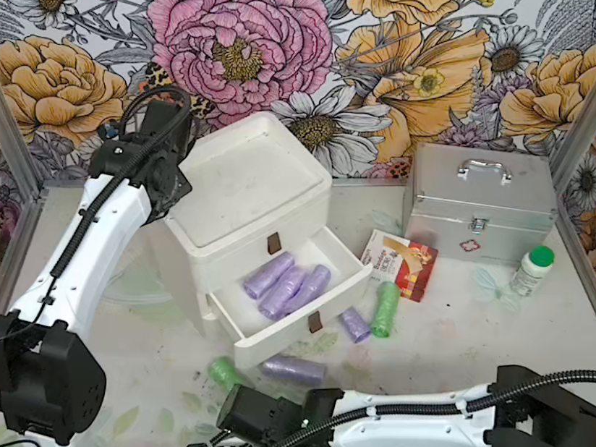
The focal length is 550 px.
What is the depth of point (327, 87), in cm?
108.6
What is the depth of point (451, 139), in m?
1.197
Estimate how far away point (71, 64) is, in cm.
105.1
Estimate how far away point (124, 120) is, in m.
0.761
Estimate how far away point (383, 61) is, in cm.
105.2
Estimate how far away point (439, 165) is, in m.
1.051
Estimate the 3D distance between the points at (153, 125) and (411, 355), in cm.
60.8
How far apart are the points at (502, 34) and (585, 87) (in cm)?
23.5
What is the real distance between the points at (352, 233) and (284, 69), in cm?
36.1
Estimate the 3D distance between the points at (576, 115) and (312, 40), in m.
0.588
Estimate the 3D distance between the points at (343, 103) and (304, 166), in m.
0.265
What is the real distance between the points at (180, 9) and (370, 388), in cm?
73.3
